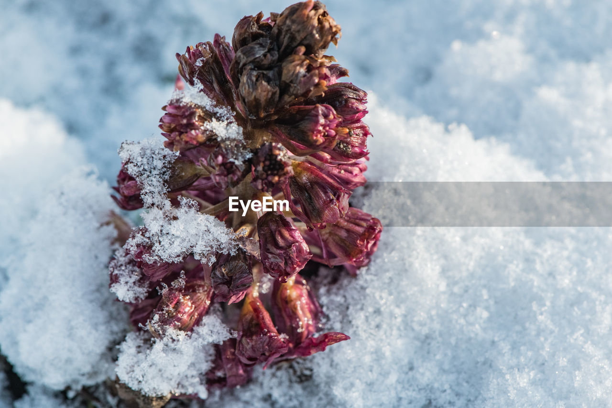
Looking at this photo, what's the depth of pixel [310, 37] in cm? Answer in a sentence. It's roughly 10.4 centimetres from the lens.
How far is the butterbur flower at [300, 318] from me, looking through this camera in cm? Tell me briefly. 12.4 centimetres, roughly.
I'd like the distance from the camera to the purple flower bud at [257, 334]. (Unit: cm) Answer in a sentence. It's about 12.0 centimetres away.
quick q: pixel [149, 249] under 20 centimetres from the cam? Yes
How far is the butterbur flower at [300, 318] to the purple flower bud at [257, 334] in cm? Tell me briefly. Roughly 0.9 centimetres in a straight line.
